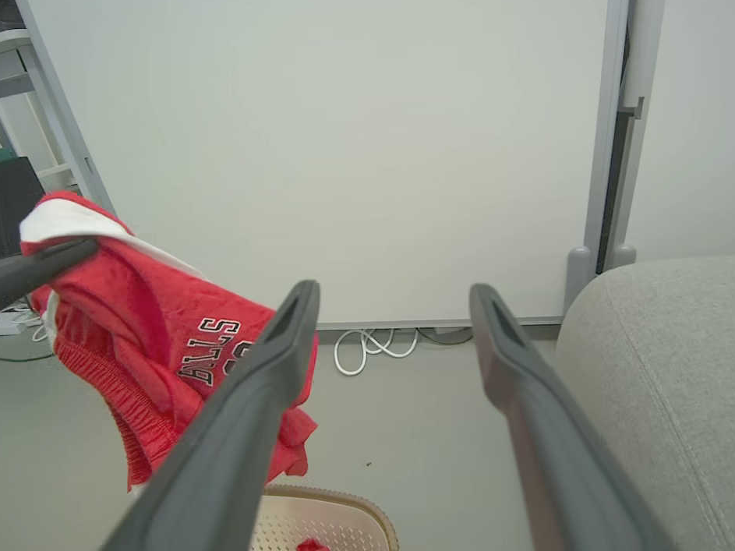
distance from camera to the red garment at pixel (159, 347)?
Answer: 24.1 cm
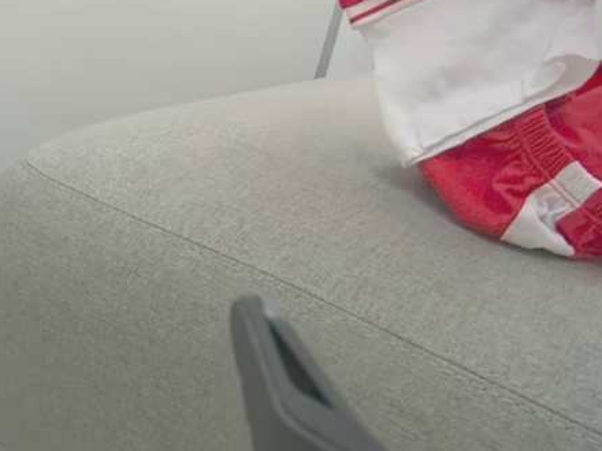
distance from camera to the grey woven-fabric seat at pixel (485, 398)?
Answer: 32.3 cm
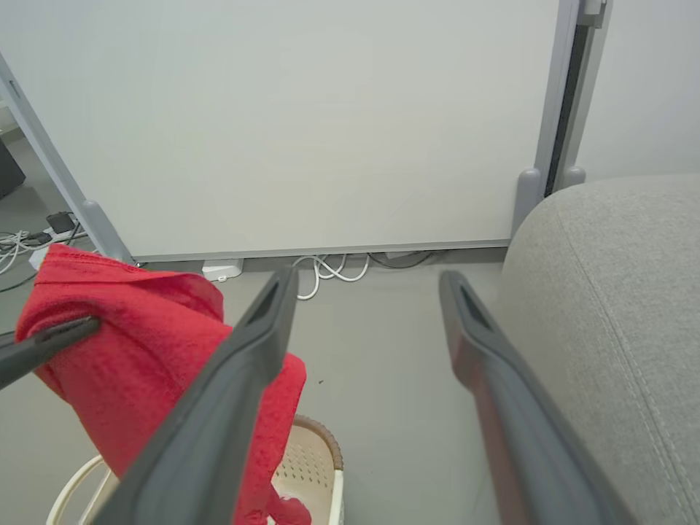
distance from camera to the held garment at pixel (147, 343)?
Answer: 20.9 cm
